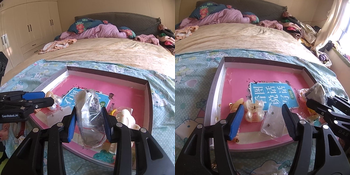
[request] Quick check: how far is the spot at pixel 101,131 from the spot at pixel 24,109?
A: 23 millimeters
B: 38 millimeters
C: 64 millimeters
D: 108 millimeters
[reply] D: 108 millimeters
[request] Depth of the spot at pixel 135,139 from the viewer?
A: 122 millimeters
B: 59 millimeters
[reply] B: 59 millimeters
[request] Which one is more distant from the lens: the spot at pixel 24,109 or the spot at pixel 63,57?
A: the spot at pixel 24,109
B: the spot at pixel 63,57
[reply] B: the spot at pixel 63,57
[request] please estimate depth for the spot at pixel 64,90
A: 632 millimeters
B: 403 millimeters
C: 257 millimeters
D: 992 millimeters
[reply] C: 257 millimeters
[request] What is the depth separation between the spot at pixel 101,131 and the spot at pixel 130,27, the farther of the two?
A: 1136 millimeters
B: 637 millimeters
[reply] A: 1136 millimeters
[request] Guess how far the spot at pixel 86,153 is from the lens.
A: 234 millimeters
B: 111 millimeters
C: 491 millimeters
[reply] B: 111 millimeters
